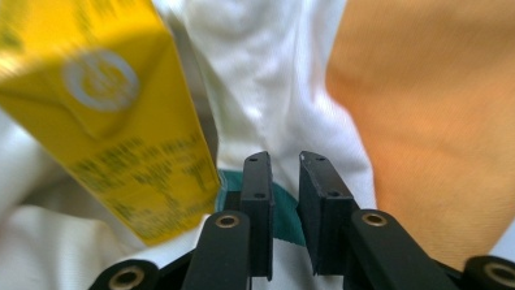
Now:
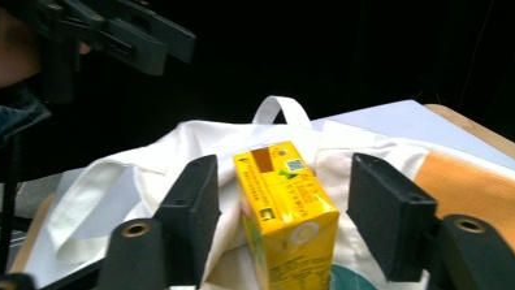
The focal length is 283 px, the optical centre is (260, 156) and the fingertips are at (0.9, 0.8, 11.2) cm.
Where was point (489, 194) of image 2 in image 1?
[462, 22]
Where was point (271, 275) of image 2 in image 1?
[82, 178]
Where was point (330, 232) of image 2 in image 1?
[169, 82]
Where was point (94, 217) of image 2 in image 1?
out of view
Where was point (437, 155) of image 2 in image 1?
out of view
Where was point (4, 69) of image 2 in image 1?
out of view
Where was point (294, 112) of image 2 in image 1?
out of view
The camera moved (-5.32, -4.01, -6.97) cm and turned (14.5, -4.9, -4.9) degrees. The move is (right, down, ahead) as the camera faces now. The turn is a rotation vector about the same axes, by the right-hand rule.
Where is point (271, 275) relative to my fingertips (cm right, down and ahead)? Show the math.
In image 1: (82, 178)
Lens distortion: small
Without the rotation = (82, 178) rotated by (-14.5, 4.9, 4.9) degrees = (103, 235)
Shift in x = 103 - 271 = -168 px
Pixels from centre = 103 - 260 = -157 px
Depth = (focal length × move right - pixels from centre × move ahead) / shift = (283 × (-5.32) - (-157) × (-6.97)) / (-168) = (-1505.56 - 1094.29) / (-168) = -2599.85 / (-168) = 15.5 cm
Right of the camera = (x - centre x) × depth / focal length = (271 - 260) × 15.5 / 283 = 0.6 cm
Down from the camera = (y - centre y) × depth / focal length = (275 - 156) × 15.5 / 283 = 6.5 cm
From the fingertips = (right, down, depth) - fingertips = (0.6, 6.5, 15.5) - (0.9, 0.8, 11.2) = (-0.3, 5.7, 4.3) cm
Between the fingers? no
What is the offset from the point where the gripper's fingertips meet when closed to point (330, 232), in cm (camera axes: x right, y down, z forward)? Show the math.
In image 1: (169, 82)
Lens distortion: small
Without the rotation = (169, 82) rotated by (-14.5, 4.9, 4.9) degrees = (201, 150)
Shift in x = 201 - 330 = -129 px
Pixels from centre = 201 - 260 = -59 px
Depth = (focal length × move right - pixels from centre × move ahead) / shift = (283 × (-5.32) - (-59) × (-6.97)) / (-129) = (-1505.56 - 411.23) / (-129) = -1916.79 / (-129) = 14.9 cm
Right of the camera = (x - centre x) × depth / focal length = (330 - 260) × 14.9 / 283 = 3.7 cm
Down from the camera = (y - centre y) × depth / focal length = (232 - 156) × 14.9 / 283 = 4.0 cm
From the fingertips = (right, down, depth) - fingertips = (3.7, 4.0, 14.9) - (0.9, 0.8, 11.2) = (2.8, 3.2, 3.7) cm
Between the fingers? no
